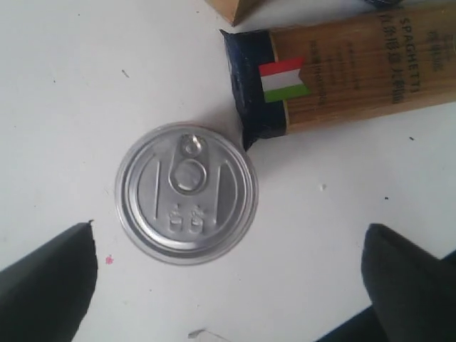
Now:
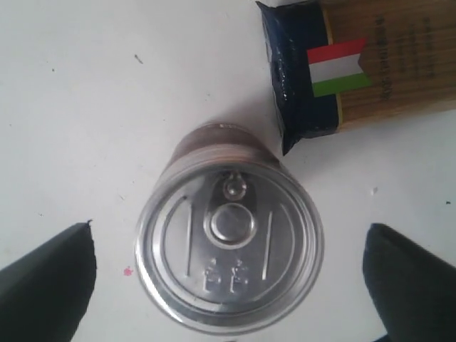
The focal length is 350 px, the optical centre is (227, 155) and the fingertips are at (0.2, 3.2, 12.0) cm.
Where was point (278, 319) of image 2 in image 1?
[226, 253]
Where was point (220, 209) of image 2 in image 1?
[181, 164]
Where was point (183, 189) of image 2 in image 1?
[153, 148]
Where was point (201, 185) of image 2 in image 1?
[167, 146]
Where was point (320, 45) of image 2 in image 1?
[269, 62]
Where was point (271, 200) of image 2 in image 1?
[220, 158]
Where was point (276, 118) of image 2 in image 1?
[238, 122]
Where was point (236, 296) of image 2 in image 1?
[193, 235]
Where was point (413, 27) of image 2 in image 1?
[340, 50]
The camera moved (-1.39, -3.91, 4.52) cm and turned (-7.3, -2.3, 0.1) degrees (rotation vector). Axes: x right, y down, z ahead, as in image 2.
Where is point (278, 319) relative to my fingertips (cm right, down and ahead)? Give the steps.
Match in image 1: (226, 253)
Lens distortion: small
With the camera's turn undone = (226, 253) rotated by (7.3, 2.3, -0.1) degrees = (240, 206)
Disparity in y = 206 - 319 = -113 px
Pixels from centre = 206 - 155 = 51 px
Depth = (focal length * move down - pixels from centre * move ahead) / disparity = (350 * (-3.91) - 51 * 4.52) / (-113) = (-1368.5 - 230.52) / (-113) = -1599.02 / (-113) = 14.2 cm
Right of the camera = (x - centre x) * depth / focal length = (278 - 227) * 14.2 / 350 = 2.1 cm
Down from the camera = (y - centre y) * depth / focal length = (319 - 155) * 14.2 / 350 = 6.7 cm
From the fingertips = (right, down, depth) - fingertips = (2.1, 6.7, 14.2) - (0.2, 3.2, 12.0) = (1.9, 3.5, 2.2) cm
If I closed now, would that point be between the fingertips? no
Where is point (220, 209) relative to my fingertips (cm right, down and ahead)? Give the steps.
Match in image 1: (181, 164)
Lens distortion: small
With the camera's turn undone = (181, 164) rotated by (7.3, 2.3, -0.1) degrees = (195, 119)
Disparity in y = 119 - 209 = -90 px
Pixels from centre = 119 - 155 = -36 px
Depth = (focal length * move down - pixels from centre * move ahead) / disparity = (350 * (-3.91) - (-36) * 4.52) / (-90) = (-1368.5 - (-162.72)) / (-90) = -1205.78 / (-90) = 13.4 cm
Right of the camera = (x - centre x) * depth / focal length = (220 - 227) * 13.4 / 350 = -0.3 cm
Down from the camera = (y - centre y) * depth / focal length = (209 - 155) * 13.4 / 350 = 2.1 cm
From the fingertips = (right, down, depth) - fingertips = (-0.3, 2.1, 13.4) - (0.2, 3.2, 12.0) = (-0.5, -1.1, 1.4) cm
If I closed now, would that point be between the fingertips? no
